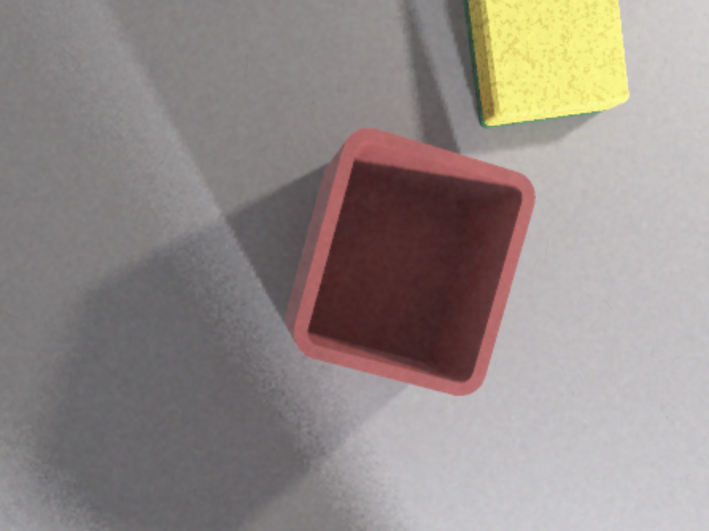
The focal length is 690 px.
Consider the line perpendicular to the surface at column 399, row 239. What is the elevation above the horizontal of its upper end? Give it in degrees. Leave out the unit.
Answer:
90
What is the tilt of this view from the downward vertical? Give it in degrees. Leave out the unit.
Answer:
9
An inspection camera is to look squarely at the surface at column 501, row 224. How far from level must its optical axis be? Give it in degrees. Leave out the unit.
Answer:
0
